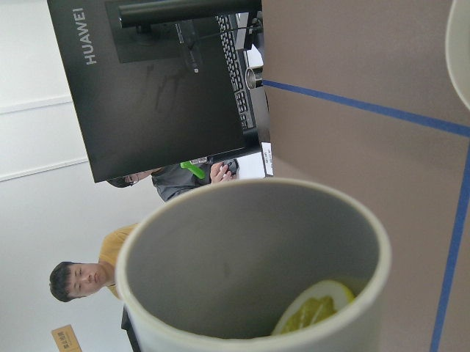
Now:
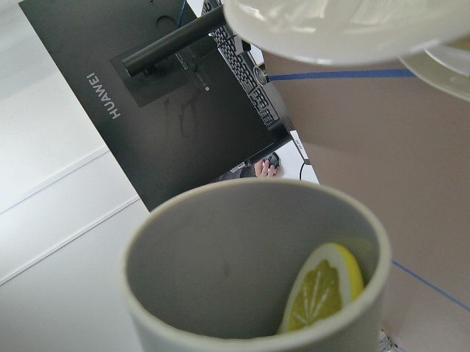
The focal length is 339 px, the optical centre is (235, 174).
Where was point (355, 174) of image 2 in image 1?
hidden
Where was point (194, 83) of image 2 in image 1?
[185, 60]
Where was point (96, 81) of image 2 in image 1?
[82, 18]
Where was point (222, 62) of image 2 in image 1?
[219, 49]
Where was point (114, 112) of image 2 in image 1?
[90, 58]
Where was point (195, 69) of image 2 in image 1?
[191, 46]
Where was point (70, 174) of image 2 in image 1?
[11, 113]
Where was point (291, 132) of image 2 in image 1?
[263, 143]
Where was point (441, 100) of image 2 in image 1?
[432, 154]
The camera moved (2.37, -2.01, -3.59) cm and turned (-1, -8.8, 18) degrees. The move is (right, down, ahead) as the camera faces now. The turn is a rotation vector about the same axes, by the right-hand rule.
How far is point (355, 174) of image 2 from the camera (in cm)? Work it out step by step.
Same point in image 1: hidden, so can't triangulate
Estimated depth ≈ 60.2 cm
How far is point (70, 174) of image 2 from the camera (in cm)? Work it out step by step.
Same point in image 1: (11, 113)
Lens distortion: small
Corrected for the turn = (11, 113) rotated by (1, 8.8, -18) degrees = (71, 171)
Disparity in y = 171 − 174 = -3 px, too small to triangulate
Estimated depth ≈ 225.7 cm
